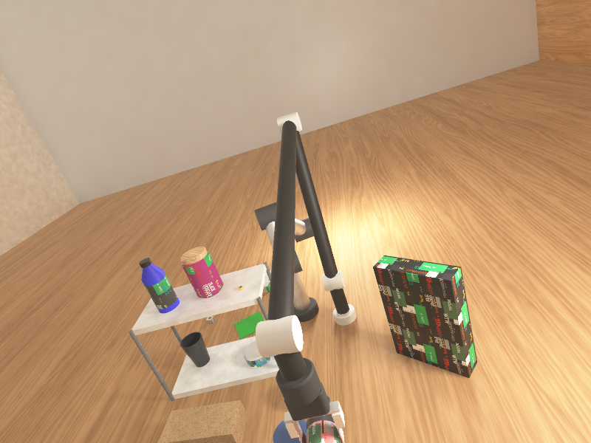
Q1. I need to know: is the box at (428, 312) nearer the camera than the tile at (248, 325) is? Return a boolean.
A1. true

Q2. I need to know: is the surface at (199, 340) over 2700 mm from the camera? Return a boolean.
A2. false

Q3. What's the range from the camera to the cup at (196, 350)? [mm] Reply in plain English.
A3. The cup at (196, 350) sits 1152 mm from the camera.

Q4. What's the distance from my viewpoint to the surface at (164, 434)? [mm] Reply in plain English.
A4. Measured from the camera, the surface at (164, 434) is 938 mm away.

